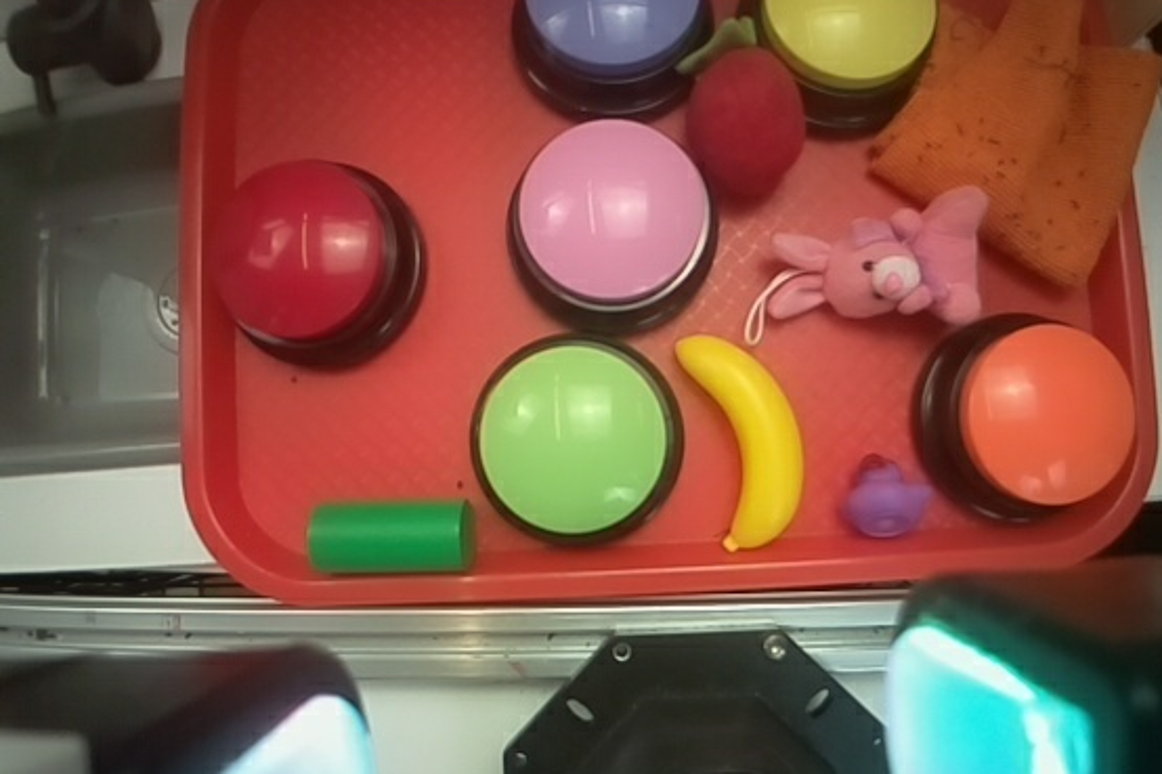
Q1. If the pink button near (611, 215) and the orange button near (1047, 414) were both pushed leftward across the camera's view, which of the pink button near (611, 215) or the orange button near (1047, 414) would be in the lead?
A1. the pink button

Q2. Where should a text box go to avoid covering the pink plush toy, left or right?
A2. left

Q3. Would a gripper nudging the yellow button near (850, 7) straight to the image's vertical midline push it right or left?
A3. left

Q4. With x growing to the right, is centre_x minus the orange cloth near (1039, 124)'s x less than zero?
A4. yes

